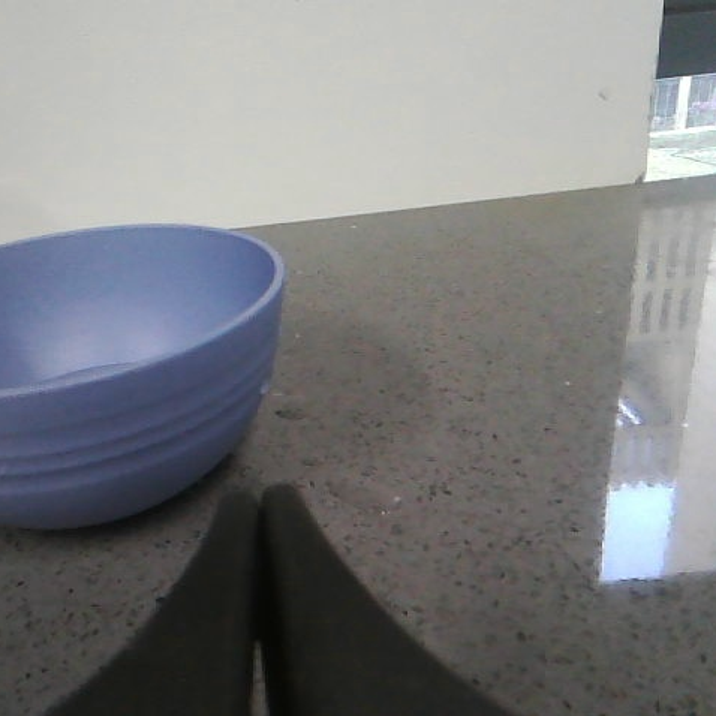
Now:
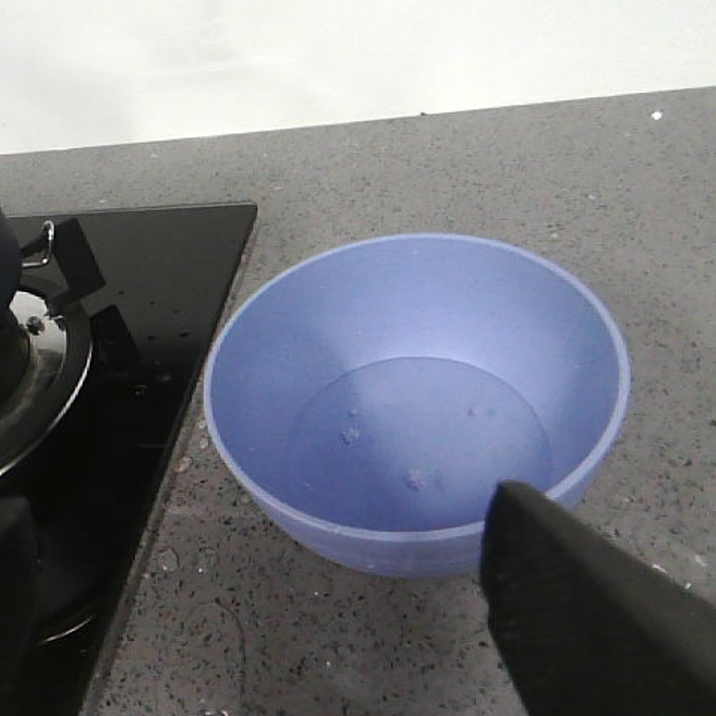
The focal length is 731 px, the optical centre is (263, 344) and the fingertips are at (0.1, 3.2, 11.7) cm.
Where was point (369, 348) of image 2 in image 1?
[56, 358]
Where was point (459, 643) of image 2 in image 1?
[132, 603]
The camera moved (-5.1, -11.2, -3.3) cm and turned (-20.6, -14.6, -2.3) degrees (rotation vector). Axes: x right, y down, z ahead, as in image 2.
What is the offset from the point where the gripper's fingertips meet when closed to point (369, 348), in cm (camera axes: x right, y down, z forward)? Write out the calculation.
Same point in image 1: (56, 358)
Lens distortion: small
Corrected for the turn = (56, 358) rotated by (20.6, 14.6, 2.3) degrees = (248, 84)
Parallax in y = 84 - 348 = -264 px
Pixels from centre = 84 - 344 = -260 px
Depth = (focal length · move down - pixels from centre · move ahead) / parallax = (731 · (-11.2) - (-260) · (-3.3)) / (-264) = (-8187.2 - 858) / (-264) = -9045.2 / (-264) = 34.3 cm
Right of the camera = (x - centre x) · depth / focal length = (369 - 263) · 34.3 / 731 = 5.0 cm
Down from the camera = (y - centre y) · depth / focal length = (348 - 344) · 34.3 / 731 = 0.2 cm
Offset = (right, down, depth) - fingertips = (5.0, 0.2, 34.3) - (0.1, 3.2, 11.7) = (4.9, -3.0, 22.6) cm
If I closed now, would that point be between the fingertips? no
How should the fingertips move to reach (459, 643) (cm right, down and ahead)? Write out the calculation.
Same point in image 1: (132, 603)
Lens distortion: small
Corrected for the turn = (132, 603) rotated by (20.6, 14.6, 2.3) degrees = (319, 326)
Parallax in y = 326 - 643 = -317 px
Pixels from centre = 326 - 344 = -18 px
Depth = (focal length · move down - pixels from centre · move ahead) / parallax = (731 · (-11.2) - (-18) · (-3.3)) / (-317) = (-8187.2 - 59.4) / (-317) = -8246.6 / (-317) = 26.0 cm
Right of the camera ≈ 6.9 cm
Down from the camera ≈ 10.5 cm
Offset = (right, down, depth) - fingertips = (6.9, 10.5, 26.0) - (0.1, 3.2, 11.7) = (6.8, 7.3, 14.3) cm
If I closed now, would that point be between the fingertips? no
